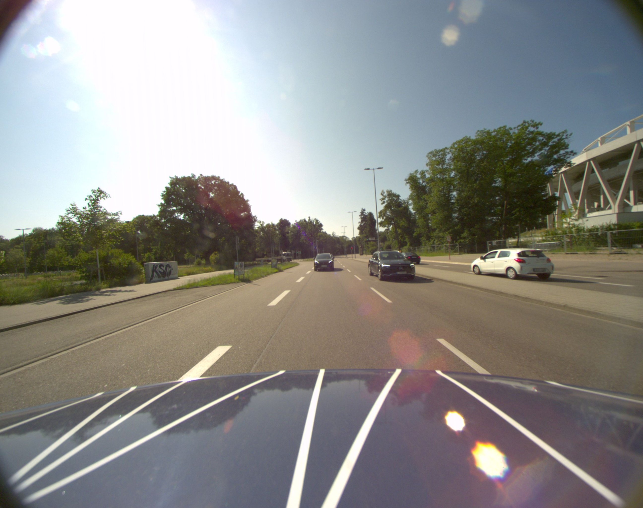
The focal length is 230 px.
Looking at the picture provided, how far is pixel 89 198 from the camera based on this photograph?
1397 centimetres

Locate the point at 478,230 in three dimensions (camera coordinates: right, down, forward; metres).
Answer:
(30.15, -5.10, 43.75)

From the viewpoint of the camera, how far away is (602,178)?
54.9 m

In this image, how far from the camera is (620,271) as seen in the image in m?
12.1

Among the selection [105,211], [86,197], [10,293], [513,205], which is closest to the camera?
[10,293]

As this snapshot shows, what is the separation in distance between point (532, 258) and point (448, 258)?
939 inches

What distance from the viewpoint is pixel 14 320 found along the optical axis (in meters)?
6.95

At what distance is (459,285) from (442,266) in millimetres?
13724

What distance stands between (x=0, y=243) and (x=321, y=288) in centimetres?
3504

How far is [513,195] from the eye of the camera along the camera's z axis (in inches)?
1878

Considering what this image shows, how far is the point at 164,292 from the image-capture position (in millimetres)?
11434

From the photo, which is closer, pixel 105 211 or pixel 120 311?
pixel 120 311

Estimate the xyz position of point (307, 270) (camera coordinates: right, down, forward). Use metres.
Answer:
(-1.55, 1.46, 23.35)

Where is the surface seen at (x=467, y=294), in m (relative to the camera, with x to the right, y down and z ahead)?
(5.32, 1.39, 8.30)

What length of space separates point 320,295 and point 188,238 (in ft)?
136

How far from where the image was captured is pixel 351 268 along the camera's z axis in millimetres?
22853

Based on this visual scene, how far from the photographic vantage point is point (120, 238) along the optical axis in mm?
15056

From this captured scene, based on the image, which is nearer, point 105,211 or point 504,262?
point 504,262

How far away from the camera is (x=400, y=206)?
69.7 meters

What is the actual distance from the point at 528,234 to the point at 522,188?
115 ft

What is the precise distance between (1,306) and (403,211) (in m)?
70.6

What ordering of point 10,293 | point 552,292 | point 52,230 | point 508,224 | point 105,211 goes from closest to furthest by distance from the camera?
1. point 552,292
2. point 10,293
3. point 105,211
4. point 508,224
5. point 52,230

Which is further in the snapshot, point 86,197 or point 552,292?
point 86,197
